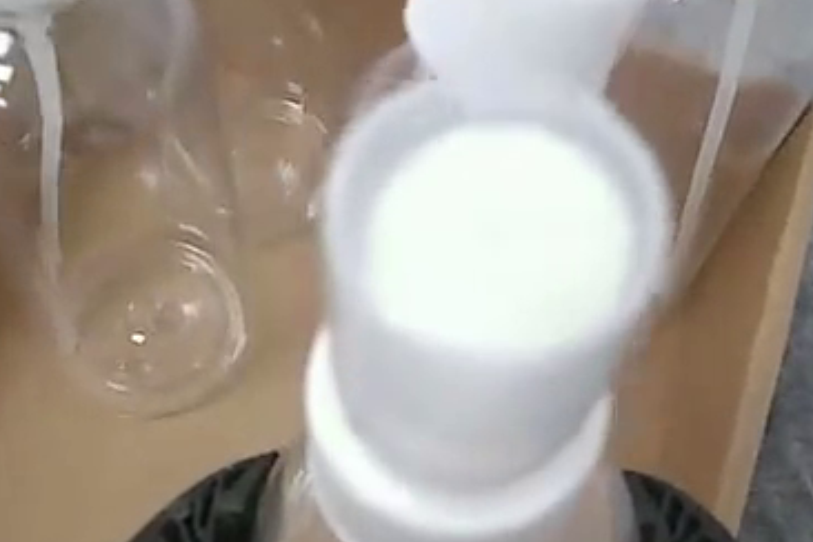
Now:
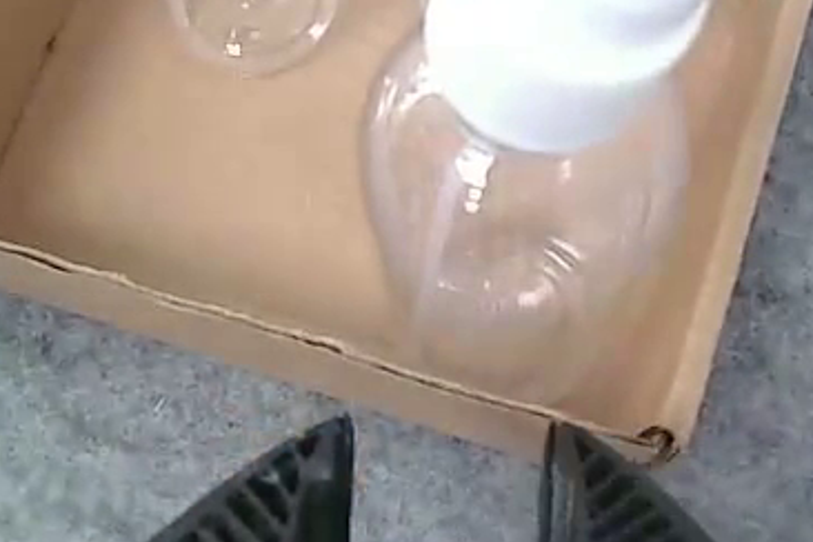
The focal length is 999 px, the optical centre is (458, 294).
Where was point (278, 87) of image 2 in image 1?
[168, 431]
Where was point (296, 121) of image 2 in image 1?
[182, 473]
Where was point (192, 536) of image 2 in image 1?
on the gripper
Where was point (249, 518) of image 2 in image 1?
on the gripper
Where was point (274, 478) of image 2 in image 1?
on the gripper
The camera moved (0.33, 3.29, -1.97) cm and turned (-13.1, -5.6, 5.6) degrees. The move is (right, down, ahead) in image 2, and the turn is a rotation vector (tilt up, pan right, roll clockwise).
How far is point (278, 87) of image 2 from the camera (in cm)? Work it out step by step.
In image 1: (168, 431)
Lens distortion: small
Corrected for the turn = (168, 431) rotated by (13.1, 5.6, -5.6) degrees = (276, 223)
Disparity in y = 223 − 87 = 136 px
Pixels from centre = 223 − 294 = -71 px
Depth = (focal length × move down − pixels from centre × move ahead) ÷ disparity = (999 × 3.29 − (-71) × (-1.97)) ÷ 136 = (3286.71 − 139.87) ÷ 136 = 3146.84 ÷ 136 = 23.1 cm
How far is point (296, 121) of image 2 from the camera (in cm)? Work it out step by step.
In image 1: (182, 473)
Lens distortion: small
Corrected for the turn = (182, 473) rotated by (13.1, 5.6, -5.6) degrees = (296, 262)
Disparity in y = 262 − 121 = 141 px
Pixels from centre = 262 − 294 = -32 px
Depth = (focal length × move down − pixels from centre × move ahead) ÷ disparity = (999 × 3.29 − (-32) × (-1.97)) ÷ 141 = (3286.71 − 63.04) ÷ 141 = 3223.67 ÷ 141 = 22.9 cm
